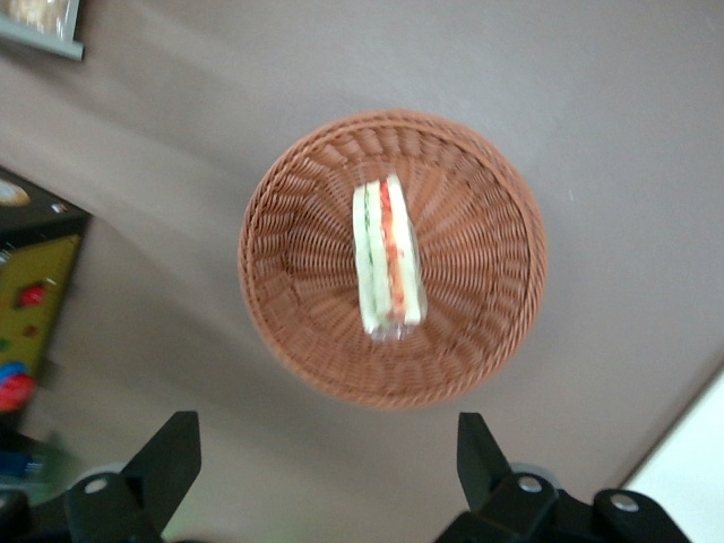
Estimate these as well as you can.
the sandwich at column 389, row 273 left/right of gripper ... Right
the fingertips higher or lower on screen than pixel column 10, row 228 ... Lower
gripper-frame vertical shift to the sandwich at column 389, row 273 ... Up: 0.02 meters
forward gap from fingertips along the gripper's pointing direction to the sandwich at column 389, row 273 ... 0.21 meters
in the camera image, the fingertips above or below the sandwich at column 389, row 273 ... Below
